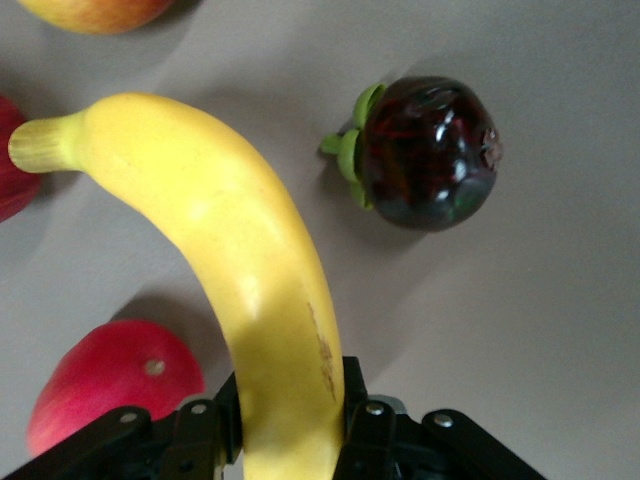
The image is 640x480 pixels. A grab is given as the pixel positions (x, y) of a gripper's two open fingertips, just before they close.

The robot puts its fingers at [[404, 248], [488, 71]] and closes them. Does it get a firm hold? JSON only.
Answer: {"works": true}

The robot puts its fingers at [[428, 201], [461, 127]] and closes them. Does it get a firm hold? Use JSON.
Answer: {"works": false, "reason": "too_narrow"}

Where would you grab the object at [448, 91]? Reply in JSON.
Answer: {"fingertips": [[371, 236], [457, 54]]}

